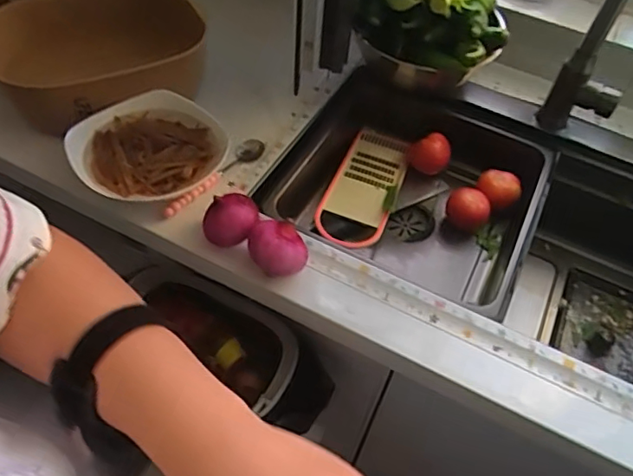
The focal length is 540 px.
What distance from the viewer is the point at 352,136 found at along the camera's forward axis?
98.7 cm

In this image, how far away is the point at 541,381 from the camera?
597 mm

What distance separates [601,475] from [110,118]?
0.757m

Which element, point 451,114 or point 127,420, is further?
point 451,114

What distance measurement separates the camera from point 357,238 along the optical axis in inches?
32.20

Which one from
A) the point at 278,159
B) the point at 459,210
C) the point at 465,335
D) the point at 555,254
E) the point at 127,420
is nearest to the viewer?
the point at 127,420

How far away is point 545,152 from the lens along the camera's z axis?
2.913 ft

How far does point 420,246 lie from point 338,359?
0.792 ft

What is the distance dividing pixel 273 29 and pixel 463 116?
47.3cm

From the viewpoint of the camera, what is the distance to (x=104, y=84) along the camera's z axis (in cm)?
74.8

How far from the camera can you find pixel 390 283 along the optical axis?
65.8 centimetres

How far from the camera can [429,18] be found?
0.771 meters

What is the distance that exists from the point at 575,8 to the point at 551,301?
53.7 cm

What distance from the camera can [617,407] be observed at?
585mm

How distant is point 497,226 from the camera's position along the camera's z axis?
2.852ft

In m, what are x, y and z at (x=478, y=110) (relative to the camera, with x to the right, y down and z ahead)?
(0.278, -0.218, 0.911)

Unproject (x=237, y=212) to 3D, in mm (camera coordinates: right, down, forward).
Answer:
(-93, -30, 636)

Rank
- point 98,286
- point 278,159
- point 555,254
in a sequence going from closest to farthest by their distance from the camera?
point 98,286, point 278,159, point 555,254

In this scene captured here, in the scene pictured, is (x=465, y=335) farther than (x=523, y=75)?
No

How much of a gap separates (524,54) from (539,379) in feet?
2.288

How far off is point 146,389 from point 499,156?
2.539ft

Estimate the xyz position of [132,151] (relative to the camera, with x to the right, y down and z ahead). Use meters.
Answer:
(-0.244, -0.115, 0.717)

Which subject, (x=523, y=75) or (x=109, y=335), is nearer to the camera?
(x=109, y=335)
